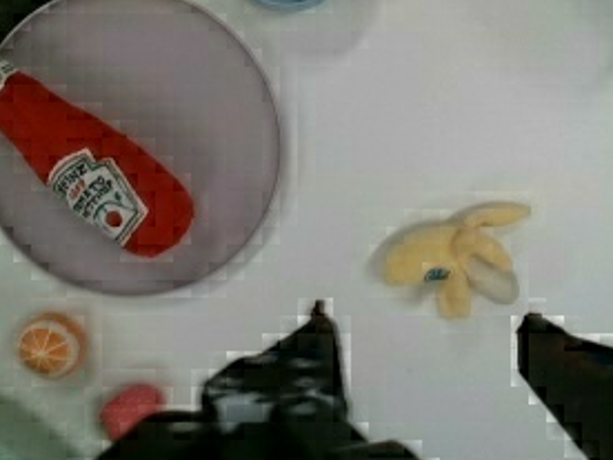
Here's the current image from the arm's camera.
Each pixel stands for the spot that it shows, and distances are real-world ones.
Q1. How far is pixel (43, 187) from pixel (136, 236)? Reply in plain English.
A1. roughly 10.4 cm

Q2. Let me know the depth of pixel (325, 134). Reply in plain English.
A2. 57.4 cm from the camera.

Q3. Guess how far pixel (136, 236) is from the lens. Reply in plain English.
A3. About 52.6 cm from the camera.

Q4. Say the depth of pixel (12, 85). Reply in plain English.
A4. 52.5 cm.

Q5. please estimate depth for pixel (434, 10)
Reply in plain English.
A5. Estimated at 57.8 cm.

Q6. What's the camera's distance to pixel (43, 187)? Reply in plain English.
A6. Pixel (43, 187) sits about 56.6 cm away.

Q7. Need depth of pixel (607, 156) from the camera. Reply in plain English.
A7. 57.9 cm or so.

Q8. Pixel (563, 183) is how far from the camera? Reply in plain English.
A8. Maybe 57.8 cm.

